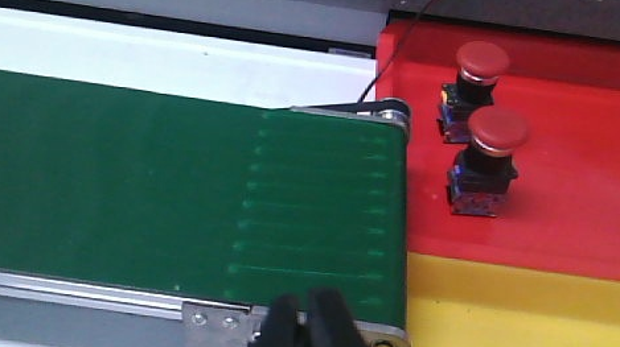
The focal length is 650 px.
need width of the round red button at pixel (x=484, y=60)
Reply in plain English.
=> Roughly 1.4 in.
